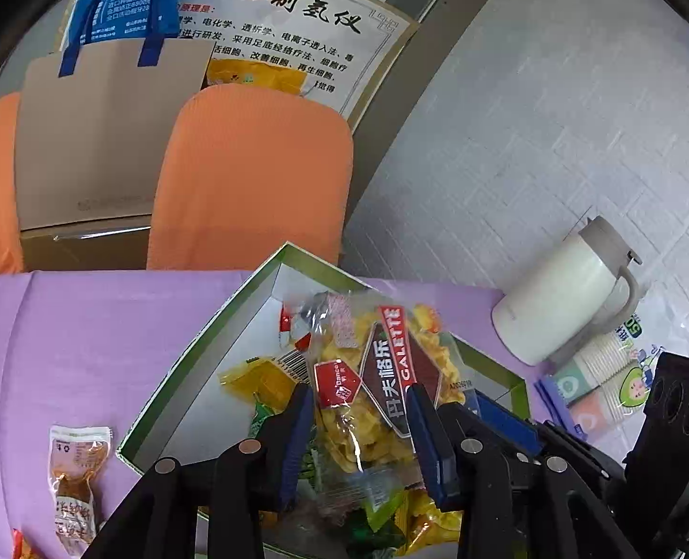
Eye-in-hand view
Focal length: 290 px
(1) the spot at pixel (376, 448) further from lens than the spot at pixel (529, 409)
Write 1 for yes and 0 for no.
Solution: 0
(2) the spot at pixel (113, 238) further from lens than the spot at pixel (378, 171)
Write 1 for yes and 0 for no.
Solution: 0
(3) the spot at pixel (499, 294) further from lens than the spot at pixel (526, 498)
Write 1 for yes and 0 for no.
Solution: 1
